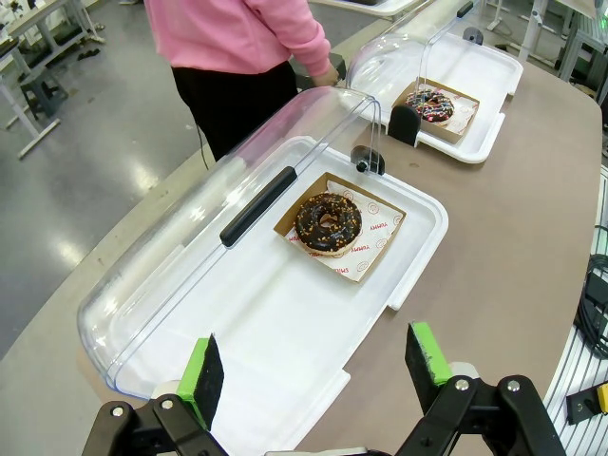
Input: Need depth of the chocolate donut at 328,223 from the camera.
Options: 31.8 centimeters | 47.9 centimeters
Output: 47.9 centimeters
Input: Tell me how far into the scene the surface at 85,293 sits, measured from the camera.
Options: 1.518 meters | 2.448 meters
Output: 1.518 meters
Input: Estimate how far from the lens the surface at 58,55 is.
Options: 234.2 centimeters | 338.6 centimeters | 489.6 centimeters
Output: 338.6 centimeters
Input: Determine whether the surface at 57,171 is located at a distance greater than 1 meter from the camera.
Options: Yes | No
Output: Yes
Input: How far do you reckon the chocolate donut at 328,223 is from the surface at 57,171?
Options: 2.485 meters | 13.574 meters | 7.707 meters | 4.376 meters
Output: 2.485 meters
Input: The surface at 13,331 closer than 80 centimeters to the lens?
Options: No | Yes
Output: No
